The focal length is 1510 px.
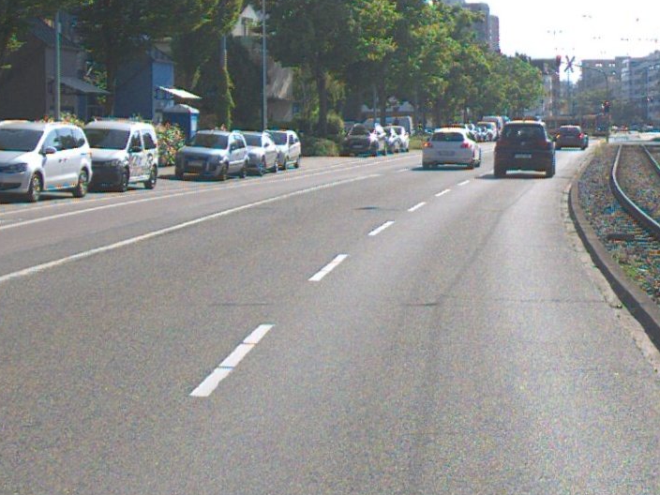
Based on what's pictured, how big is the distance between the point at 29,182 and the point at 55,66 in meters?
12.4

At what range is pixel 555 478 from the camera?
6.50m

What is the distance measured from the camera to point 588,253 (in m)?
18.0

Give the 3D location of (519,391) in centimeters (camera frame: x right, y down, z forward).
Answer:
(109, 78, 869)

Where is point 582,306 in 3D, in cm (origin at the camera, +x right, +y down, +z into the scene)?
(212, 47, 1269)

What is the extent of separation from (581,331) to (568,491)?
15.8ft

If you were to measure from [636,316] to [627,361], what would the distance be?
246 cm

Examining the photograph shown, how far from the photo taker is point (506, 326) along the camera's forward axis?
1133cm

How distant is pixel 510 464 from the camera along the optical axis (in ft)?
22.6

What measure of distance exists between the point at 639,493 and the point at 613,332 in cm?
476

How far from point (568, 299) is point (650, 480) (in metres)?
6.67

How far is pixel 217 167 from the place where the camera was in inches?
1983

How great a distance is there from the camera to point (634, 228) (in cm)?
2223

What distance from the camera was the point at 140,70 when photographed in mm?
61369

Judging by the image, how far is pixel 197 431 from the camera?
7660mm

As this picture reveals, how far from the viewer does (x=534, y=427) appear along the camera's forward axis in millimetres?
7644

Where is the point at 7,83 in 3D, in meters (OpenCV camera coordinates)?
(-10.55, -5.15, 50.56)

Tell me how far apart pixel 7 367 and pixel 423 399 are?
105 inches
